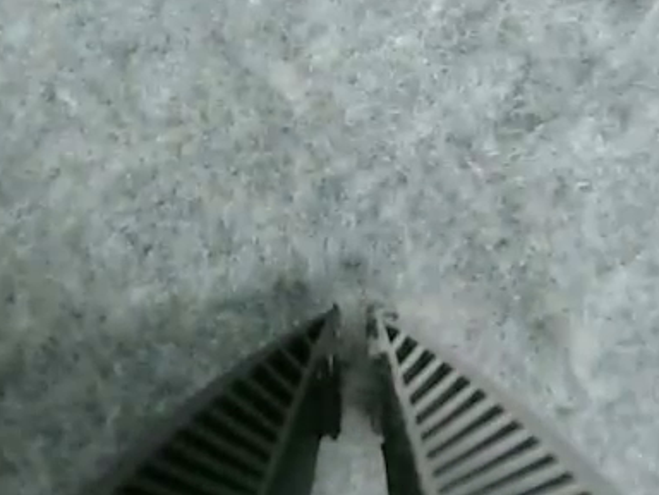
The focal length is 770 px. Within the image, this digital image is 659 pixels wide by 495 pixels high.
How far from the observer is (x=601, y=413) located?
0.421 feet

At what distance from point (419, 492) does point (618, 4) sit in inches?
3.63

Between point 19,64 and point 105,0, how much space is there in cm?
1.9

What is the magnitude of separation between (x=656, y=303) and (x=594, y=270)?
0.038ft

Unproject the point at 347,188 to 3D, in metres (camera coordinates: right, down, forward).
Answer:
(0.003, -0.010, 0.136)

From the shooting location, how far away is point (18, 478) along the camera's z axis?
13.9 centimetres

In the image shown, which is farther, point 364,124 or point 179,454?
point 364,124

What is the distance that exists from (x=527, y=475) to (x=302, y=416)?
3.3 cm

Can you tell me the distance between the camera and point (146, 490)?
0.303 feet

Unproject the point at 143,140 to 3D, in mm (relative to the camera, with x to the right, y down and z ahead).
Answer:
(-33, -19, 141)

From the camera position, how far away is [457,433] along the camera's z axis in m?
0.099

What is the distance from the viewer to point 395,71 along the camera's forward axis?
137mm

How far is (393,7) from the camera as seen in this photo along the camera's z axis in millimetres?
138

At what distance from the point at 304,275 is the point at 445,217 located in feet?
0.087

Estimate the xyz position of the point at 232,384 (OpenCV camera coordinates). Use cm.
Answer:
(-1.4, 1.9, 11.2)

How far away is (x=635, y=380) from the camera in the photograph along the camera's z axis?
0.128 m

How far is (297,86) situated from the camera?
138 millimetres

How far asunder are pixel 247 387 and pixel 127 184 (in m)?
0.049

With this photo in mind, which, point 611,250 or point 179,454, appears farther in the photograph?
point 611,250

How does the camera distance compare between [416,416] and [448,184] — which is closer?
[416,416]

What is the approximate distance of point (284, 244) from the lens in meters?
0.137
